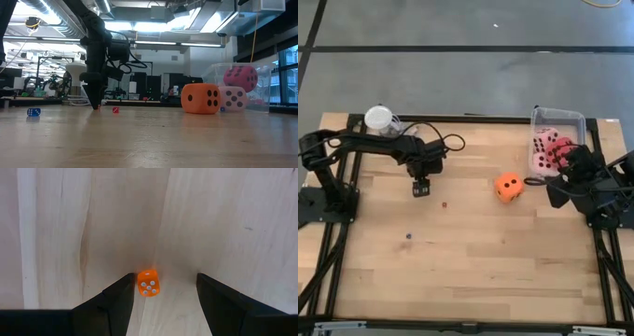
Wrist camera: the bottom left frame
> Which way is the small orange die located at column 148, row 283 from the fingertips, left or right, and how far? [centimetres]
1.1 centimetres to the left.
